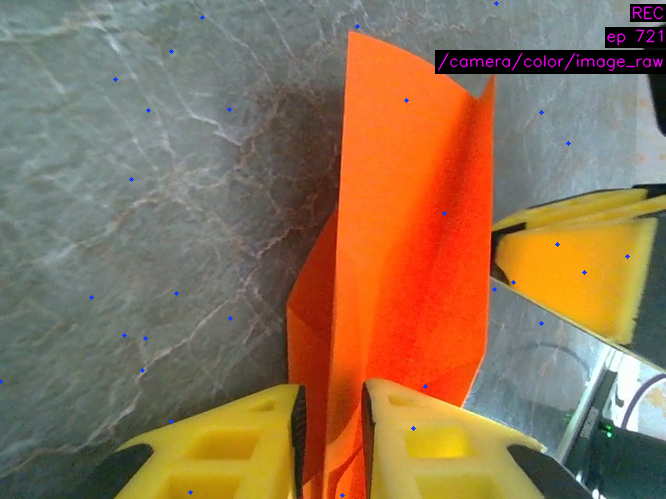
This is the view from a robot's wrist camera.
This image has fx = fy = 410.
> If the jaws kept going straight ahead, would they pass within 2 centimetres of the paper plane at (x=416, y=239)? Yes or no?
No.
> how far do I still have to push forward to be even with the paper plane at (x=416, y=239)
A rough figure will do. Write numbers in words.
Five centimetres.
